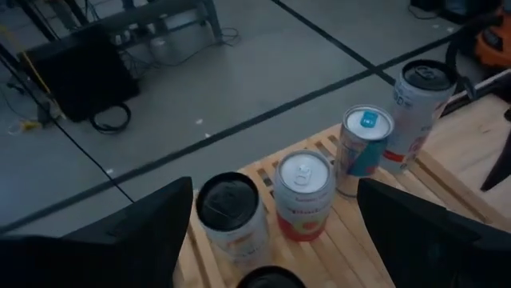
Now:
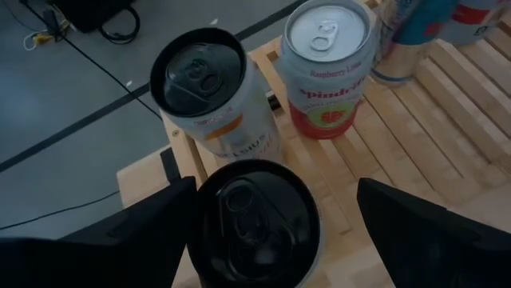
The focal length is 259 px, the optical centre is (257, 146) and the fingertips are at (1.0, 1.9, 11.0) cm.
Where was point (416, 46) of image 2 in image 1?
[362, 177]
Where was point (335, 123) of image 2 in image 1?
[312, 230]
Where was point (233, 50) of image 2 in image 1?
[249, 186]
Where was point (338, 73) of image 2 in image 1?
[313, 199]
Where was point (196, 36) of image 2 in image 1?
[225, 176]
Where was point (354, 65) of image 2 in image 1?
[323, 194]
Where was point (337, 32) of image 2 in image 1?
[310, 173]
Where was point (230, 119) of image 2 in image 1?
[247, 232]
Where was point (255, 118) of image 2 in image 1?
[261, 230]
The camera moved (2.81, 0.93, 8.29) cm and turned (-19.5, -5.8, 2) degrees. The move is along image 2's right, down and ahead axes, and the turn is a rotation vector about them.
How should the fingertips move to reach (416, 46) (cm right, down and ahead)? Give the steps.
Match in image 1: (362, 177)
Lens distortion: small
Without the rotation = (362, 177) rotated by (19.5, 5.8, -2) degrees = (396, 83)
Shift in y = 83 - 46 = 37 px
Pixels from centre = 83 - 146 = -63 px
Depth = (focal length · move down - pixels from centre · move ahead) / shift = (259 · 0.93 - (-63) · 8.29) / 37 = (240.87 - (-522.27)) / 37 = 763.14 / 37 = 20.6 cm
Right of the camera ≈ 12.8 cm
Down from the camera ≈ -8.0 cm
Offset = (right, down, depth) - fingertips = (12.8, -8.0, 20.6) - (1.0, 1.9, 11.0) = (11.8, -9.9, 9.6) cm
Between the fingers? no
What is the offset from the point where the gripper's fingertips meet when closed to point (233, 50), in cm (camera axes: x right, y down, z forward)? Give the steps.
Match in image 1: (249, 186)
Lens distortion: small
Without the rotation = (249, 186) rotated by (19.5, 5.8, -2) degrees = (275, 97)
Shift in y = 97 - 50 = 47 px
Pixels from centre = 97 - 146 = -49 px
Depth = (focal length · move down - pixels from centre · move ahead) / shift = (259 · 0.93 - (-49) · 8.29) / 47 = (240.87 - (-406.21)) / 47 = 647.08 / 47 = 13.8 cm
Right of the camera = (x - centre x) · depth / focal length = (233 - 257) · 13.8 / 259 = -1.3 cm
Down from the camera = (y - centre y) · depth / focal length = (50 - 146) · 13.8 / 259 = -5.1 cm
Offset = (right, down, depth) - fingertips = (-1.3, -5.1, 13.8) - (1.0, 1.9, 11.0) = (-2.3, -7.0, 2.8) cm
Between the fingers? no
